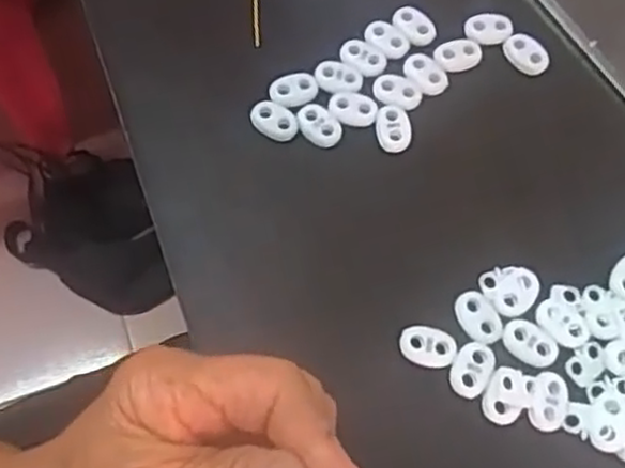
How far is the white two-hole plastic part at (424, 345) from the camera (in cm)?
30.4
